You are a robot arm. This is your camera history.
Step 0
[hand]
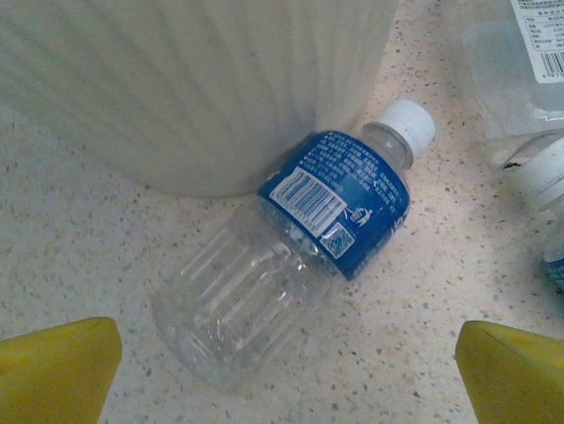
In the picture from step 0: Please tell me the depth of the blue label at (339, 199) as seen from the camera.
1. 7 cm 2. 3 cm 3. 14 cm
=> 3. 14 cm
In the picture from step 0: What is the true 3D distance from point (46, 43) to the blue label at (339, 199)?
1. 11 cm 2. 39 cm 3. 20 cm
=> 1. 11 cm
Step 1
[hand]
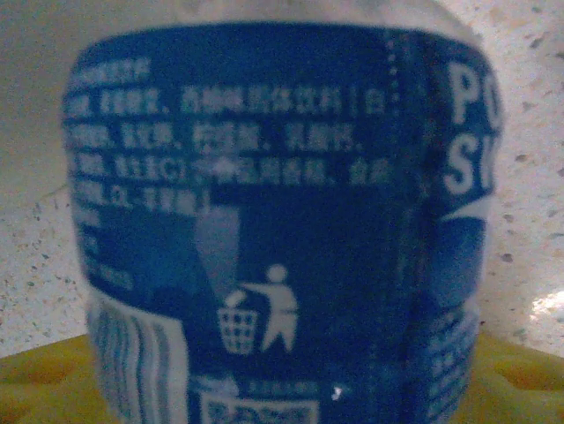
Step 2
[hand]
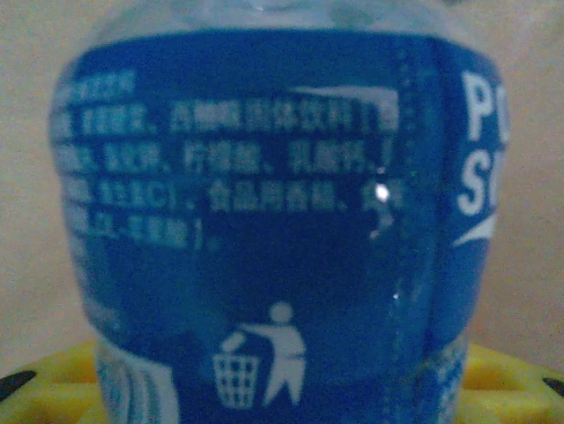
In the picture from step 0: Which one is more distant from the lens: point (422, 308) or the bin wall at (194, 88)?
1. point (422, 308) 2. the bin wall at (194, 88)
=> 1. point (422, 308)
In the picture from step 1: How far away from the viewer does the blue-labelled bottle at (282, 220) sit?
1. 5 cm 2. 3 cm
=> 1. 5 cm
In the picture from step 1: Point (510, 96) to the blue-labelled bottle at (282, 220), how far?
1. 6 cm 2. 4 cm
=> 1. 6 cm
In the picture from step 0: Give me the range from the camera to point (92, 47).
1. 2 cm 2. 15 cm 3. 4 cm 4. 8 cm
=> 4. 8 cm
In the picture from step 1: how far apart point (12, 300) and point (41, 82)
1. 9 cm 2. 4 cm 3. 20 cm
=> 1. 9 cm
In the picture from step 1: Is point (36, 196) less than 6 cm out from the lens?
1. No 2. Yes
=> 1. No
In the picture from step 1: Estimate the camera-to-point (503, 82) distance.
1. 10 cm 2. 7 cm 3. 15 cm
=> 2. 7 cm
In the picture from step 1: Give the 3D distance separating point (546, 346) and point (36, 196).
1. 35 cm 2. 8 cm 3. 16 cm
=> 3. 16 cm
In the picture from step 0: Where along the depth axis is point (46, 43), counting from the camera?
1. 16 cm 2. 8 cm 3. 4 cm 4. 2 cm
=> 2. 8 cm
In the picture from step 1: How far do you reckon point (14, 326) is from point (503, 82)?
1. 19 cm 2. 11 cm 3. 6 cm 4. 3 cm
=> 1. 19 cm
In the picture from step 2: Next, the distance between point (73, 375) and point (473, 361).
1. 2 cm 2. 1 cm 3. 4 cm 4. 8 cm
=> 4. 8 cm
